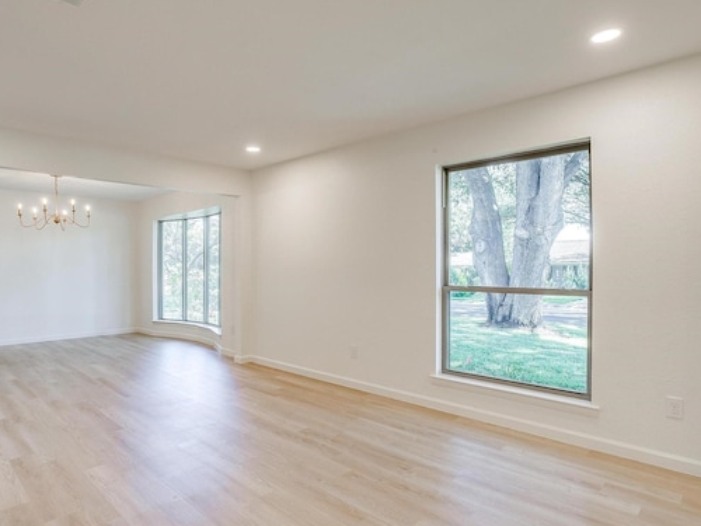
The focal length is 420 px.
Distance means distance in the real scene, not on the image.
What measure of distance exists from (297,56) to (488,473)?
279 centimetres

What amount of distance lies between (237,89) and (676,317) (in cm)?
324

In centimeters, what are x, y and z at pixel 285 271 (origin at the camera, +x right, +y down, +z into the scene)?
(-81, 11, 507)

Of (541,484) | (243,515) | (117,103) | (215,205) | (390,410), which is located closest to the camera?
(243,515)

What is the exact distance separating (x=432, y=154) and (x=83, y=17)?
2699 millimetres

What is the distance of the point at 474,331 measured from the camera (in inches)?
144

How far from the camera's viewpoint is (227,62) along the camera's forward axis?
258cm

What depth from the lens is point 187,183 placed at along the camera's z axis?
4.85 meters

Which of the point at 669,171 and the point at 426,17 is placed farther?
the point at 669,171

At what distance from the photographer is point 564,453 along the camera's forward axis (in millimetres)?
2877

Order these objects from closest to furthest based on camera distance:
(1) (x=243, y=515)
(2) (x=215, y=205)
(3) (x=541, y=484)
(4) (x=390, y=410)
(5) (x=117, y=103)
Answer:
(1) (x=243, y=515)
(3) (x=541, y=484)
(5) (x=117, y=103)
(4) (x=390, y=410)
(2) (x=215, y=205)

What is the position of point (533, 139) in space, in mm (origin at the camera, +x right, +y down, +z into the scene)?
(1363, -922, 3236)

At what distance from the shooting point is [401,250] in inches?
156

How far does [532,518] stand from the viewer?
2109 millimetres

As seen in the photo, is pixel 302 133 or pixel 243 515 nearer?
pixel 243 515

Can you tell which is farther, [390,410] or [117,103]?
[390,410]

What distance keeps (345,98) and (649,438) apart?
3098 mm

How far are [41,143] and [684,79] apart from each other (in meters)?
5.06

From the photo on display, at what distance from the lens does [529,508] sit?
7.21 feet

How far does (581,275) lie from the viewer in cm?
312

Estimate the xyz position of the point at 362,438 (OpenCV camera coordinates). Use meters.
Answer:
(0.08, 1.30, 3.06)

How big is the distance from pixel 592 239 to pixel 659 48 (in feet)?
3.86

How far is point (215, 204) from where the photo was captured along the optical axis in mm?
6369
